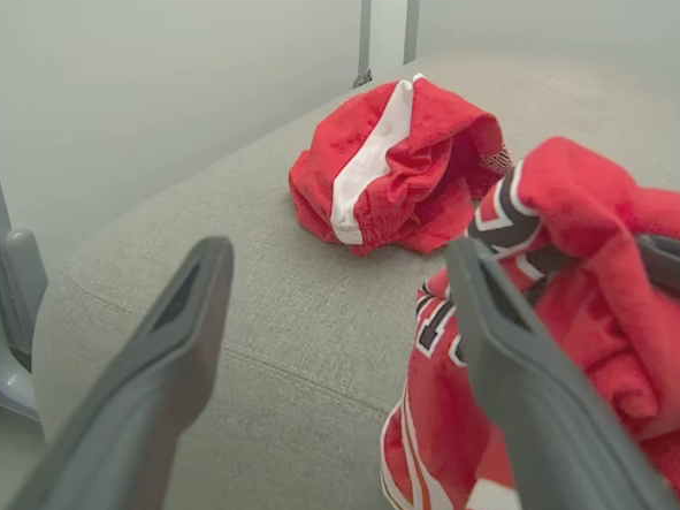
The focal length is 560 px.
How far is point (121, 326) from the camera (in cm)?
40.5
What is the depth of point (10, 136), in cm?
65.3
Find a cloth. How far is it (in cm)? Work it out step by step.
Position in the image: (406, 158)
Edges: (350, 247), (448, 91)
Size in the image = sqrt((448 - 350)**2 + (247 - 91)**2) = 184 px
Physical size ~ 12.6 cm
Depth = focal length * physical size / size in the image = 560 * 12.6 / 184 = 38.3 cm
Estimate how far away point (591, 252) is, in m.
0.13
